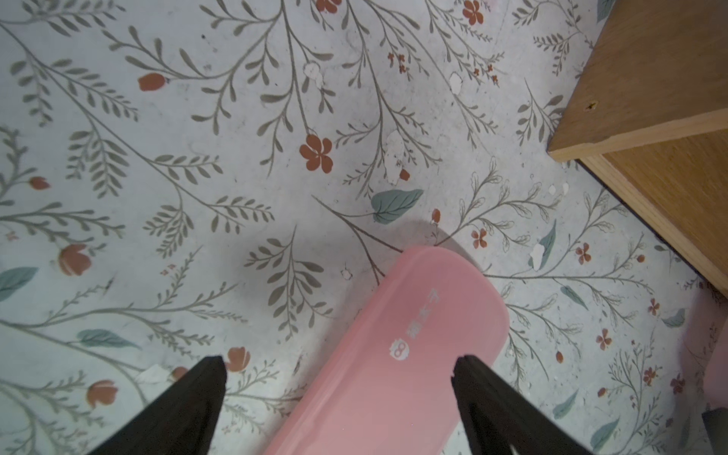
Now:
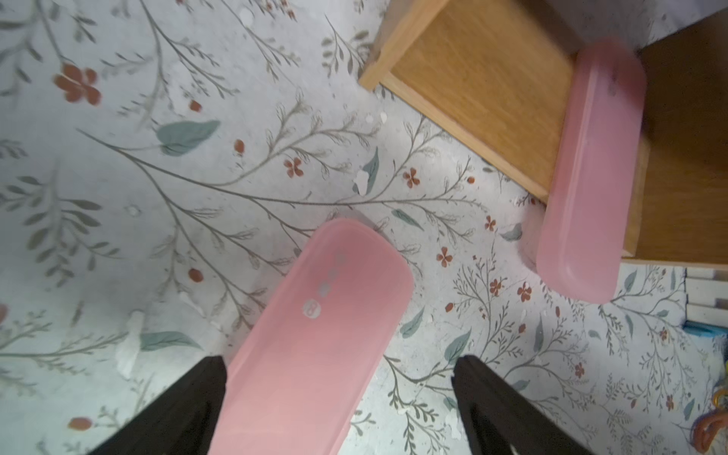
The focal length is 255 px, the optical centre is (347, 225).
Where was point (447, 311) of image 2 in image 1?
[599, 396]
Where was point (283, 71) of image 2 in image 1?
[481, 139]
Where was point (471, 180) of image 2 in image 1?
[641, 258]
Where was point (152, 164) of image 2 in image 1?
[365, 231]
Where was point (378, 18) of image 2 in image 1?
[574, 81]
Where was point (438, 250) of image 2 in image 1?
[599, 331]
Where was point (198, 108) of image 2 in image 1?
[406, 177]
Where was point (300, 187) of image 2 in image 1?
[482, 259]
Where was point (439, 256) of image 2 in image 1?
[599, 338]
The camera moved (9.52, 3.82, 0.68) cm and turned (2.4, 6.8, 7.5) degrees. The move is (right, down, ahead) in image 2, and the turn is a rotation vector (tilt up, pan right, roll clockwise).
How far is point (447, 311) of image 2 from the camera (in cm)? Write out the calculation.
Match in image 1: (599, 396)
Lens distortion: small, but non-square pixels can throw off triangulation
Estimated depth: about 18.9 cm
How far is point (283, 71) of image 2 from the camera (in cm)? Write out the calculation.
Match in image 1: (481, 139)
Lens distortion: small, but non-square pixels can throw off triangulation
Estimated depth: about 15.8 cm
